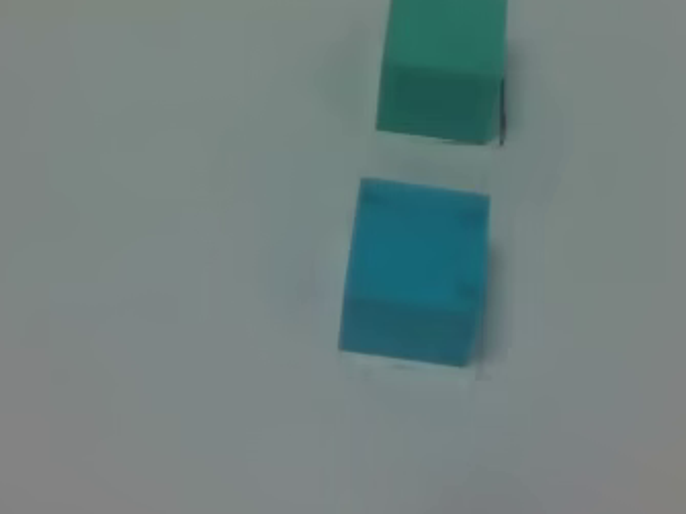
Q1. Estimate how far from the lens the teal-green block at (443, 52) is.
A1. 39.9 centimetres.

Q2. Relative to my fingertips, how far to the side is the teal-green block at (443, 52)?
A2. Right by 4.1 centimetres.

